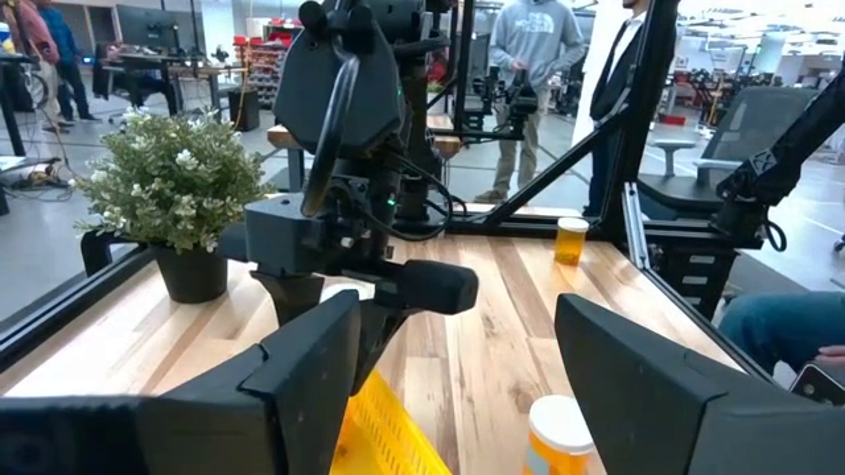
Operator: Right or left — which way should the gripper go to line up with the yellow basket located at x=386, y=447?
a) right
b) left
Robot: b
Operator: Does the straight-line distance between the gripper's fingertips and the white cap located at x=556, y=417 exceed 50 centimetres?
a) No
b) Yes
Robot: a
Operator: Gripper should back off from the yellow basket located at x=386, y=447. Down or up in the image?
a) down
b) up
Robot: b
